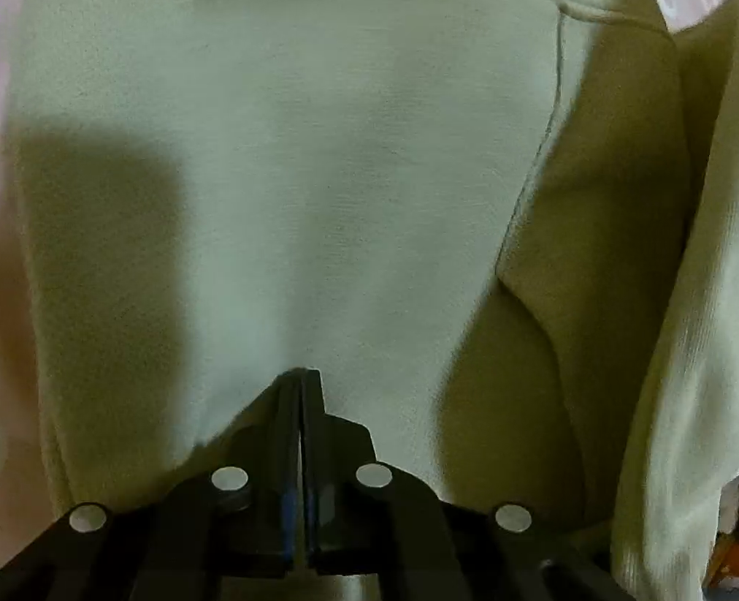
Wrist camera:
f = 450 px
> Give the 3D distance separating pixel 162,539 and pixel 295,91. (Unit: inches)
4.8 inches.
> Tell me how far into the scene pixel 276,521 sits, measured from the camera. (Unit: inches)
2.7 inches.
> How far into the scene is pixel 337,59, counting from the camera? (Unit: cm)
13.0 centimeters.
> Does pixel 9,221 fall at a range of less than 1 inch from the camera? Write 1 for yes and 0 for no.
0
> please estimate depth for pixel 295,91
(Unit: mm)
126 millimeters.
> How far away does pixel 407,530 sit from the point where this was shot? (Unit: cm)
6.5 centimeters.
